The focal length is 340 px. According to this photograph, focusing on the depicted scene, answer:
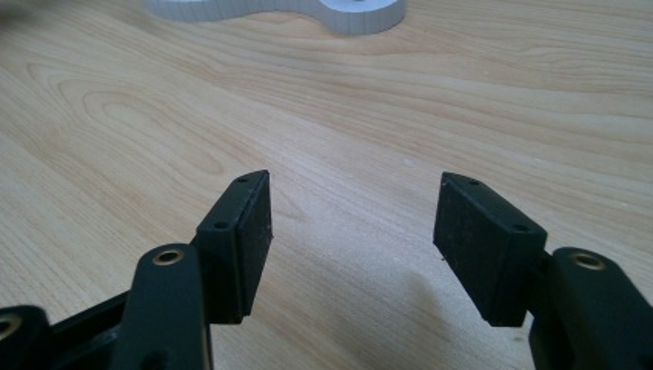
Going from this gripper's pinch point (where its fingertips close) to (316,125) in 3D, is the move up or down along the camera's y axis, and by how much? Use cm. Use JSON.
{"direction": "up", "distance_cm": 3.7}

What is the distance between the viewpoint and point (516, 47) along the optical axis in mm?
191

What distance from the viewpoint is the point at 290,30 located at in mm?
229

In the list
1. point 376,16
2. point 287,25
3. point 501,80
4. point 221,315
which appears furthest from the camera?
point 287,25

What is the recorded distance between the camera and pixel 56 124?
0.644ft

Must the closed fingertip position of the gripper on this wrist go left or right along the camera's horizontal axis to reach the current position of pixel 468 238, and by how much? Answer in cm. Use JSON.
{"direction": "right", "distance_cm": 2.6}

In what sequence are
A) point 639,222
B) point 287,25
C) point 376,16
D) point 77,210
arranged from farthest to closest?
point 287,25, point 376,16, point 77,210, point 639,222

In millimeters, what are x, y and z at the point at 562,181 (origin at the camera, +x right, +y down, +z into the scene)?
(97, -1, 136)

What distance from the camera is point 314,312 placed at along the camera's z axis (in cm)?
11.6

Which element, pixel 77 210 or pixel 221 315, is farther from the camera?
pixel 77 210

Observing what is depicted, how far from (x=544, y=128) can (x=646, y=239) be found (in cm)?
5.9

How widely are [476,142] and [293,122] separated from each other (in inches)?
3.52

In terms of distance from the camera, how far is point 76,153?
0.585 feet

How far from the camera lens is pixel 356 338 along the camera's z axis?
0.110 metres

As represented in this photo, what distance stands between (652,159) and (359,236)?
12.6 centimetres

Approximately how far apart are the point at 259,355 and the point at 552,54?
20.9 cm

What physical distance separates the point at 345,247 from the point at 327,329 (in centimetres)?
3.1

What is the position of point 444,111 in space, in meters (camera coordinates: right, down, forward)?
(0.059, -0.036, 0.167)

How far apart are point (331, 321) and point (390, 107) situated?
110mm

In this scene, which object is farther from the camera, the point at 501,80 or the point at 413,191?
the point at 501,80

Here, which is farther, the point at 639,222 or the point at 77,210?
the point at 77,210

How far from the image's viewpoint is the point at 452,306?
11.3 centimetres

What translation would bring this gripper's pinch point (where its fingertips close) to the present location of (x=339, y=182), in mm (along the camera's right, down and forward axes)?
(-3, -7, 36)

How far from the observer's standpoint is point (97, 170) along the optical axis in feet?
0.555

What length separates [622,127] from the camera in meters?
0.149

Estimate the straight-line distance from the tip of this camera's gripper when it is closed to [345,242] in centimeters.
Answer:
2.4

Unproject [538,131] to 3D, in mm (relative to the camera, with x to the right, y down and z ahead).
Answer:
(98, -24, 153)
